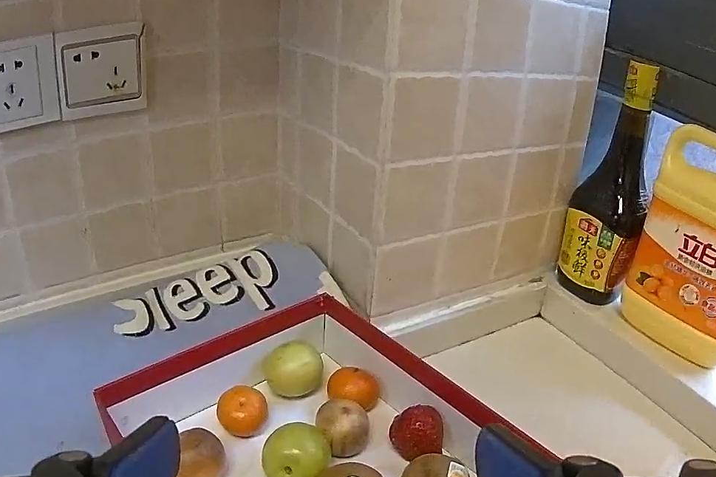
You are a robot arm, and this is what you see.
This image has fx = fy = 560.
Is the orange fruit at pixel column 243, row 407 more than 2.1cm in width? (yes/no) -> Yes.
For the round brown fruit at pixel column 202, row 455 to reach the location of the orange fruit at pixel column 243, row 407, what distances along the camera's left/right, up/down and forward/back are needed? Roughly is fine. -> Right 2cm, up 2cm and forward 5cm.
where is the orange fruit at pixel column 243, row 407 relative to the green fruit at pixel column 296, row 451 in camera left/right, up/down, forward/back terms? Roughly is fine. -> Left 4cm, up 2cm and forward 5cm.
